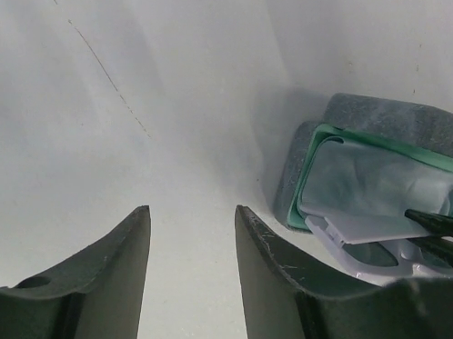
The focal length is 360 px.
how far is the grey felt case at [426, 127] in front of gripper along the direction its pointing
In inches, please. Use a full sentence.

For the fingertips to be even with the grey felt case at [426, 127], the arm must advance 0.7 in.

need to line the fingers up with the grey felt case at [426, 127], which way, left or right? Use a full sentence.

Measured against the claw, the grey felt case at [426, 127] lies right.

